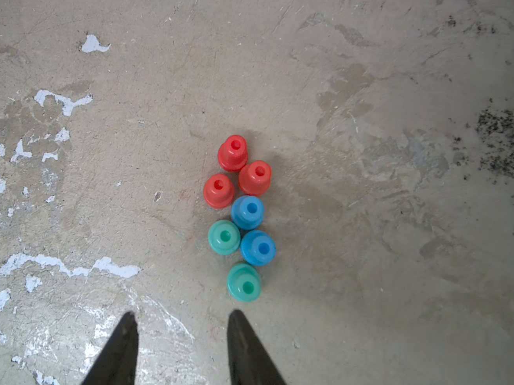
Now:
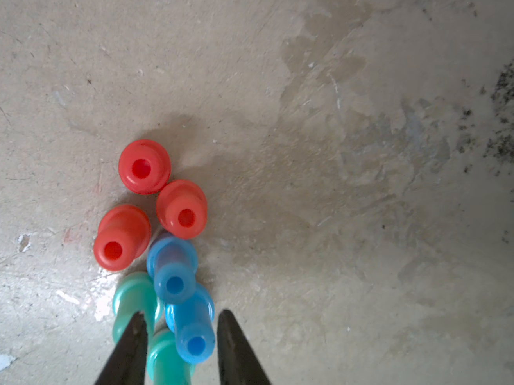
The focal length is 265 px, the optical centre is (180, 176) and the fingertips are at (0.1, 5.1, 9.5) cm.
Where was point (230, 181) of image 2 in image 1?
[285, 171]
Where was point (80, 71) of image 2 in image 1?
[199, 107]
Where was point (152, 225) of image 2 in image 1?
[235, 191]
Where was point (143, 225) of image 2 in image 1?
[231, 184]
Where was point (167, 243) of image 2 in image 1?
[245, 198]
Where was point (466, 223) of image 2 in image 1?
[474, 217]
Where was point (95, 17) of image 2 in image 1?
[209, 82]
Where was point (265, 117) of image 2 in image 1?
[307, 135]
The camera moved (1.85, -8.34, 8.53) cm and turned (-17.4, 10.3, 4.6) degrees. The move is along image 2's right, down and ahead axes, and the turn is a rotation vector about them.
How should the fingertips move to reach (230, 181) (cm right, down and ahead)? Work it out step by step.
Match in image 1: (285, 171)
Lens distortion: small
With the camera's turn undone = (285, 171) rotated by (17.4, -10.3, -4.6) degrees = (233, 83)
Disparity in y = 83 − 181 = -98 px
Pixels from centre = 83 − 176 = -93 px
Depth = (focal length × move down − pixels from centre × move ahead) ÷ disparity = (265 × (-8.34) − (-93) × 8.53) ÷ (-98) = (-2210.1 − (-793.29)) ÷ (-98) = -1416.81 ÷ (-98) = 14.5 cm
Right of the camera = (x − centre x) × depth ÷ focal length = (230 − 180) × 14.5 ÷ 265 = 2.7 cm
Down from the camera = (y − centre y) × depth ÷ focal length = (181 − 176) × 14.5 ÷ 265 = 0.3 cm
Offset = (right, down, depth) − fingertips = (2.7, 0.3, 14.5) − (0.1, 5.1, 9.5) = (2.6, -4.8, 5.0) cm
Between the fingers? no
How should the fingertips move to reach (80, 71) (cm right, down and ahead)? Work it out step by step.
Match in image 1: (199, 107)
Lens distortion: small
With the camera's turn undone = (199, 107) rotated by (17.4, -10.3, -4.6) degrees = (140, 10)
Disparity in y = 10 − 71 = -61 px
Pixels from centre = 10 − 176 = -166 px
Depth = (focal length × move down − pixels from centre × move ahead) ÷ disparity = (265 × (-8.34) − (-166) × 8.53) ÷ (-61) = (-2210.1 − (-1415.98)) ÷ (-61) = -794.12 ÷ (-61) = 13.0 cm
Right of the camera ≈ -4.9 cm
Down from the camera ≈ -4.8 cm
Offset = (right, down, depth) − fingertips = (-4.9, -4.8, 13.0) − (0.1, 5.1, 9.5) = (-5.0, -9.9, 3.5) cm
Between the fingers? no
